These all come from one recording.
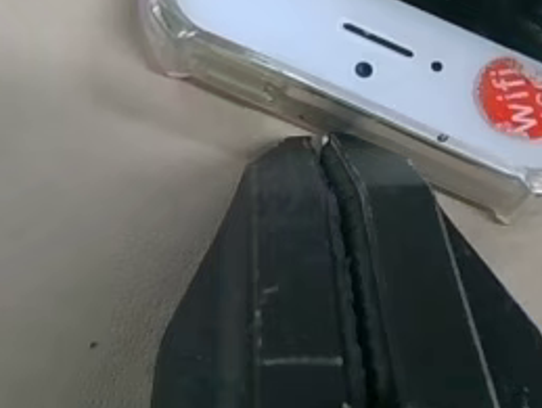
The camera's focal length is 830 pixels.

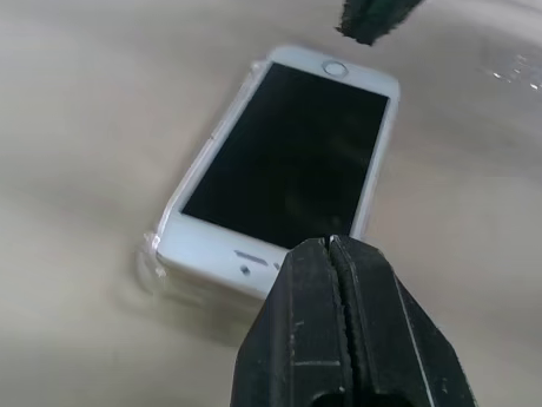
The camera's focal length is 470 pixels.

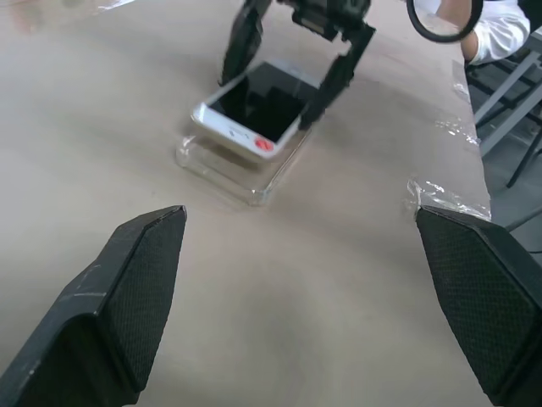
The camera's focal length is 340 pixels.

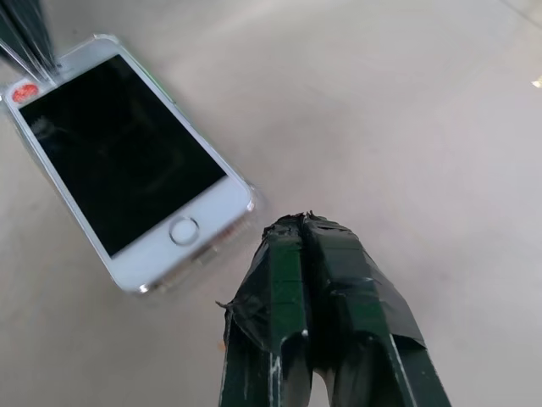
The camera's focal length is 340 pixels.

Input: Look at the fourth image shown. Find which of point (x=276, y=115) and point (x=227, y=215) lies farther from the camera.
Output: point (x=276, y=115)
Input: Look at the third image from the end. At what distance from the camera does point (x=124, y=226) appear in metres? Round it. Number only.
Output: 0.13
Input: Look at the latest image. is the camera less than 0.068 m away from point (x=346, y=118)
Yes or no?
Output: No.
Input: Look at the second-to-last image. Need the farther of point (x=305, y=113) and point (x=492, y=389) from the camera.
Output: point (x=305, y=113)
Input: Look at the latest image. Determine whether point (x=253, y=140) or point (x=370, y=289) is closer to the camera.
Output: point (x=370, y=289)
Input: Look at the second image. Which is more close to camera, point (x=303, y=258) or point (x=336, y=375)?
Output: point (x=336, y=375)
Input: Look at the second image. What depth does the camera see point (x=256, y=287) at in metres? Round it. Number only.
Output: 0.12
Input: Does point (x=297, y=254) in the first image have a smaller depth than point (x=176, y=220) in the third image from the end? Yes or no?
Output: Yes.
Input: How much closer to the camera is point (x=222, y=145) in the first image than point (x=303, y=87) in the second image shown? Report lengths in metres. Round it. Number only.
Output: 0.08
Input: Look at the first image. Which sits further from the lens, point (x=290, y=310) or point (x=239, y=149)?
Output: point (x=239, y=149)
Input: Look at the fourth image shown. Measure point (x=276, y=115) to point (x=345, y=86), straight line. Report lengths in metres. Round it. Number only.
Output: 0.04
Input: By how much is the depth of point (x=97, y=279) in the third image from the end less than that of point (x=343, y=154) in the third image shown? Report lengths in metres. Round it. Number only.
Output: 0.11
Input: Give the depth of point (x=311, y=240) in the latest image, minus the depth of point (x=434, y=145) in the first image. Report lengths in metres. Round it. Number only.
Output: -0.03
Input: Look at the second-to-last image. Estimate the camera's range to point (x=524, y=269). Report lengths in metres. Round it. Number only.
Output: 0.06
